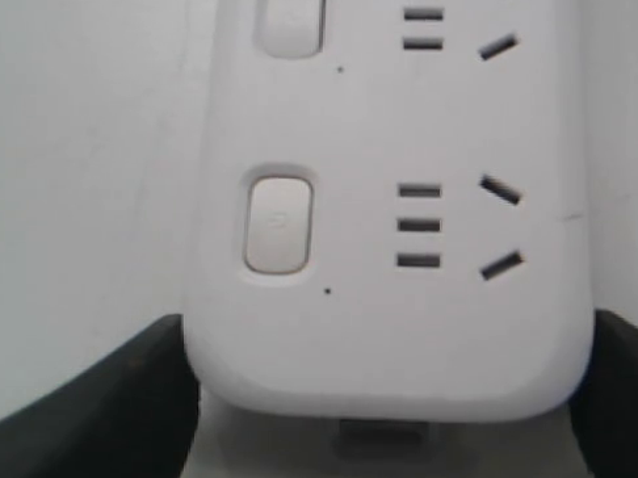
1. Tearing strips off a print of this image starting at its bottom, which of the end switch or the strip is torn away first?
The end switch
2. Of the end switch or the strip, which would a right-moving sweep hit last?
The strip
3. If the end switch and the strip swapped places, would the end switch end up farther left in the picture?
No
4. If the screen darkens row by row starting at the top, which of the strip or the end switch goes dark first?
The strip
